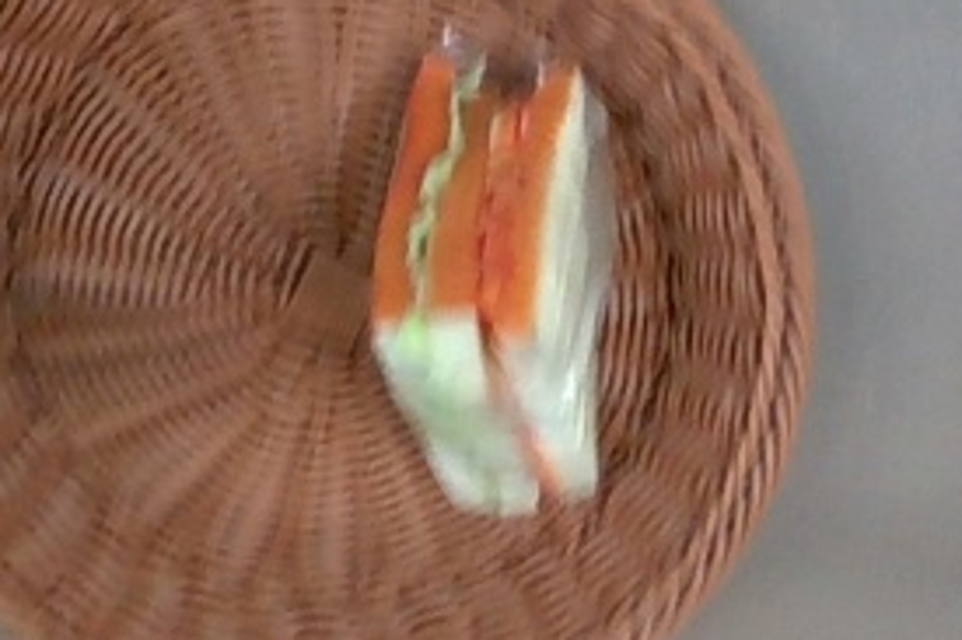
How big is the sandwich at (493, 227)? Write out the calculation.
Real size ~ 14.6 cm
Endpoints: (473, 510), (505, 60)
Size in the image = sqrt((505 - 473)**2 + (510 - 60)**2) = 451 px
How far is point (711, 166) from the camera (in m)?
0.41
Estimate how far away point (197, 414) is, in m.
0.46
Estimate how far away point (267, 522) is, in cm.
46.8
